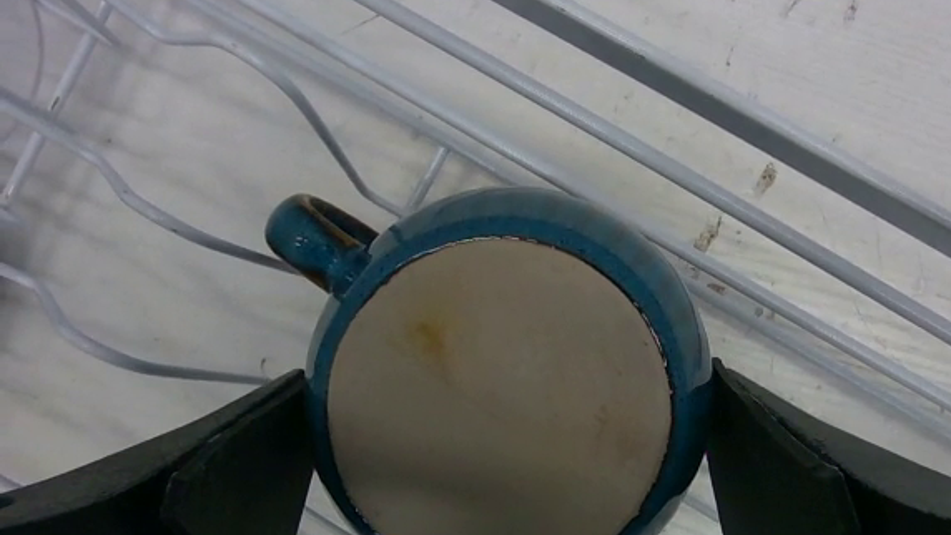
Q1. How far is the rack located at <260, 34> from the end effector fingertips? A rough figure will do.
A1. About 15 cm from the rack located at <260, 34>.

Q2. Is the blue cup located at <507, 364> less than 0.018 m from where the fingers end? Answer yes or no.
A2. No

